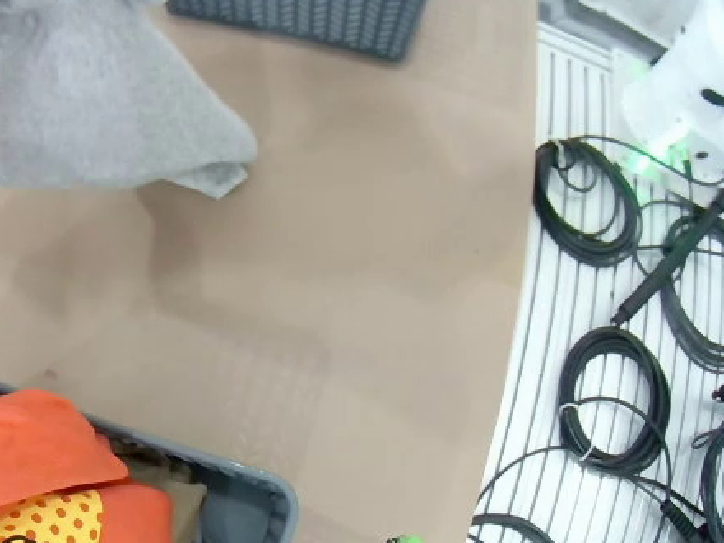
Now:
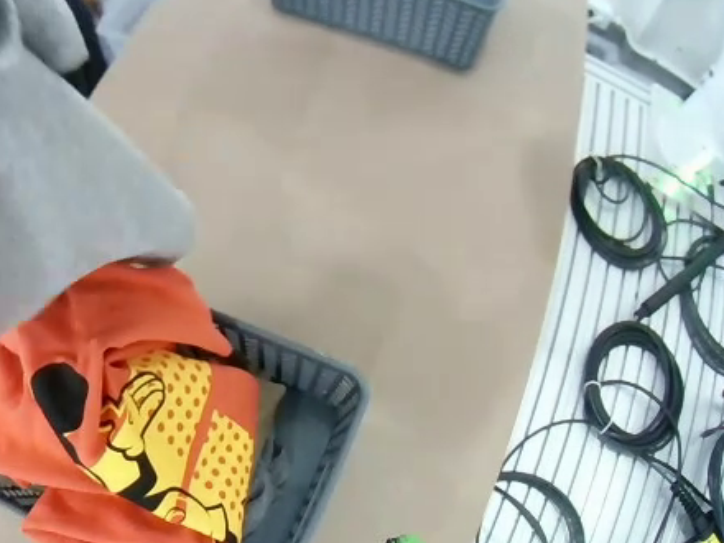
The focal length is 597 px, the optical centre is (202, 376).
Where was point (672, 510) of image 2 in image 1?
[662, 531]
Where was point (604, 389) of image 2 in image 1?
[582, 408]
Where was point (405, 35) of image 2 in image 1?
[323, 27]
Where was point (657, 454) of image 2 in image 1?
[643, 473]
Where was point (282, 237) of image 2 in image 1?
[193, 293]
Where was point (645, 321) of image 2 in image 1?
[624, 326]
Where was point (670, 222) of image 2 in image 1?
[644, 206]
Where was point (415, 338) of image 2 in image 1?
[358, 398]
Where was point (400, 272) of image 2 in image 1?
[335, 320]
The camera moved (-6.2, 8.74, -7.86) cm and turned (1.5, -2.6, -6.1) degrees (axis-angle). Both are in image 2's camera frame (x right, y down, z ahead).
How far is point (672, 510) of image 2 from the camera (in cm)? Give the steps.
In image 1: (662, 531)
Lens distortion: too large to triangulate
Depth ≈ 62.5 cm
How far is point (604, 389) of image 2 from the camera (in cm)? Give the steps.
In image 1: (582, 408)
Lens distortion: too large to triangulate
Depth ≈ 67.5 cm
